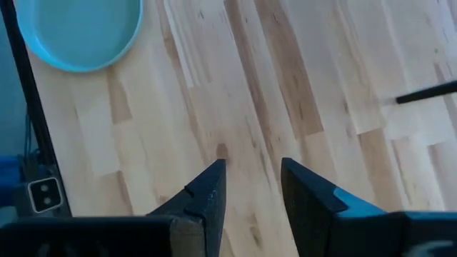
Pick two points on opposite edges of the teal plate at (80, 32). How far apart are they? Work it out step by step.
Real span ~ 17.0 cm
Edge pixels: (23, 36), (136, 36)
Span in the image = 136 - 23 = 113 px
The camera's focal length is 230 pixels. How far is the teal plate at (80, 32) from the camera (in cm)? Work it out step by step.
Depth = focal length * real span / span in the image = 230 * 17.0 / 113 = 34.6 cm
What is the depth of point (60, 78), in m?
0.357
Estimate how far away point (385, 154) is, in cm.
33.6
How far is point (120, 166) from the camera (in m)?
0.352
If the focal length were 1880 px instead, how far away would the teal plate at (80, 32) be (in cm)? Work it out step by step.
Depth = focal length * real span / span in the image = 1880 * 17.0 / 113 = 282.8 cm
